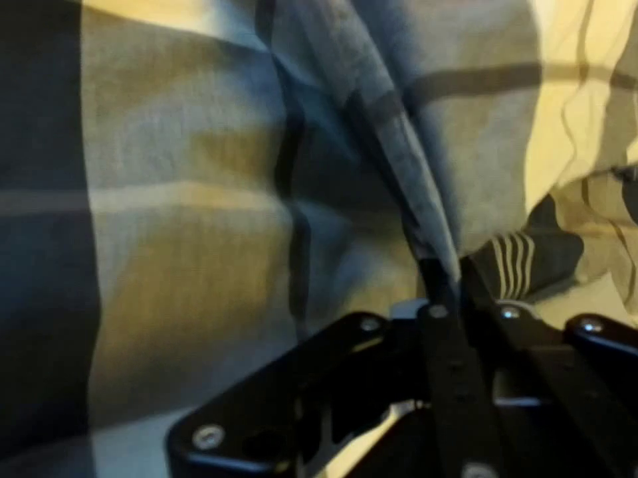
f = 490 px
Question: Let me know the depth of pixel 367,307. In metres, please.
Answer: Approx. 0.220 metres.

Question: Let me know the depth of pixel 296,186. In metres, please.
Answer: Approx. 0.215 metres.

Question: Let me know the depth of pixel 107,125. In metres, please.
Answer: Approx. 0.174 metres.

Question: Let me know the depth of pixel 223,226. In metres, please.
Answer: Approx. 0.186 metres.

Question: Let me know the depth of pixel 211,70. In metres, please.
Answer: Approx. 0.204 metres.

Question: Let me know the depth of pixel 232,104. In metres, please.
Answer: Approx. 0.204 metres.

